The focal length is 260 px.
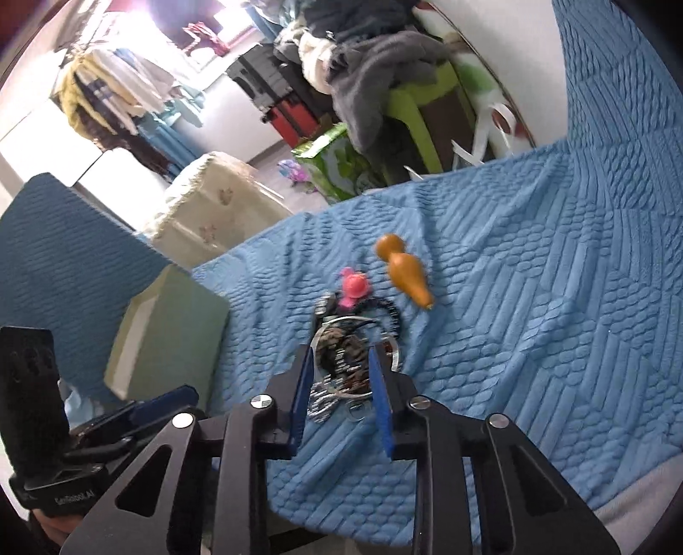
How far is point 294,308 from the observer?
27.8 centimetres

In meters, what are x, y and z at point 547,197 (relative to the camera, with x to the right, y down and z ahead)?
(0.208, -0.087, 0.191)

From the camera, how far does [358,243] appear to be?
0.923 feet

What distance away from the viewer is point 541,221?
0.185 m

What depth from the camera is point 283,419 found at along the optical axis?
0.072 metres

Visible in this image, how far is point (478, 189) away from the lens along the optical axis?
0.239m

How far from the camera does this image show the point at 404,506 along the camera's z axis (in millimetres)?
129

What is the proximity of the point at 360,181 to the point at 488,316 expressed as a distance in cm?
71.9

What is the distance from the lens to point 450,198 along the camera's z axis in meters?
0.251

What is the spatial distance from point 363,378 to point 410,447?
5.02 inches

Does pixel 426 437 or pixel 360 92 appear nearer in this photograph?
pixel 426 437

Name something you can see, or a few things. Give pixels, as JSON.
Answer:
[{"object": "silver ring", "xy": [354, 342]}, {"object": "raised quilted cushion", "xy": [619, 106]}]

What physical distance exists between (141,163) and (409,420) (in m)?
2.053

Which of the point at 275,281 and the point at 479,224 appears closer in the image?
the point at 479,224

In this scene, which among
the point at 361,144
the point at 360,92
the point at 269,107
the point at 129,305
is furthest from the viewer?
the point at 269,107

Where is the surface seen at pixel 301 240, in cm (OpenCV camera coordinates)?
(-5.0, -5.7, 33.7)

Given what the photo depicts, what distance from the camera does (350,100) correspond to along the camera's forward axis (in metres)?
0.490

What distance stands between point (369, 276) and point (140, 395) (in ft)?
0.928
